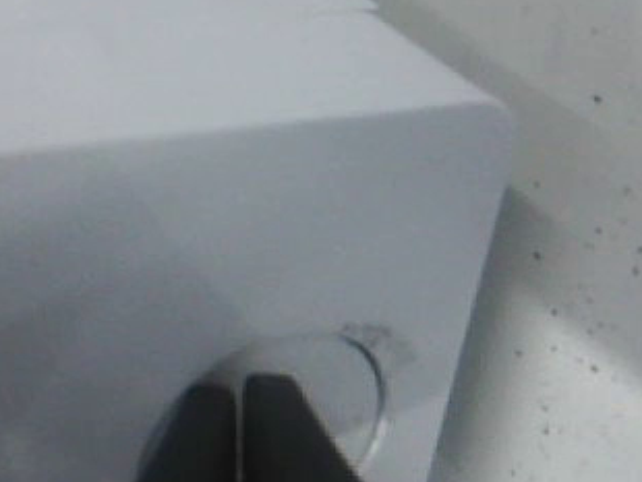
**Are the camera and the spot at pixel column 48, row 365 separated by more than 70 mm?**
yep

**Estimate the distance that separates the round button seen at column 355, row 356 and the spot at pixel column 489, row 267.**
40 mm

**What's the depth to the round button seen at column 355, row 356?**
126 mm

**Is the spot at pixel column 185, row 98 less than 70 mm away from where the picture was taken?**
nope

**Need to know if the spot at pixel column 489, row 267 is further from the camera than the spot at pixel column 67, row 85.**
yep

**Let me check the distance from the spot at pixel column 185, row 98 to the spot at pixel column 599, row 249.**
61 mm

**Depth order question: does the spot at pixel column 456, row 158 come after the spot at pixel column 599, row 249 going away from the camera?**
nope

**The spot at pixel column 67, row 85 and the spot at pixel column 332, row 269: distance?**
36 mm

